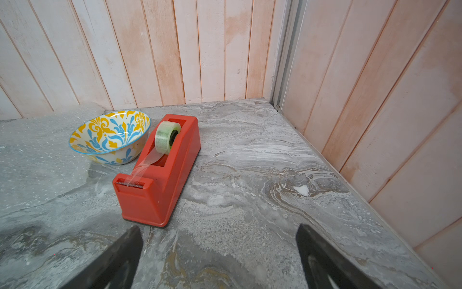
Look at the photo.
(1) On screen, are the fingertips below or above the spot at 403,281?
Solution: Above
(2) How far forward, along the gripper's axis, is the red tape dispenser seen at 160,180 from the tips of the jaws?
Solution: 9 cm
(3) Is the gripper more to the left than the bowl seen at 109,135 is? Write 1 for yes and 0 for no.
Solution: 0
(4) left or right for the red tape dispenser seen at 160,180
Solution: Left
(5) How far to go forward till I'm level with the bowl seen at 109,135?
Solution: 22 cm
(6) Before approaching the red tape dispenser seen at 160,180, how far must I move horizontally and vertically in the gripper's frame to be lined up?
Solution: Left: 8 cm, down: 4 cm
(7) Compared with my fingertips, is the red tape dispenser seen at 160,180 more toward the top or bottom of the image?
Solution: Top
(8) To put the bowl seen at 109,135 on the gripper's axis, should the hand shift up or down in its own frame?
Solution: Down
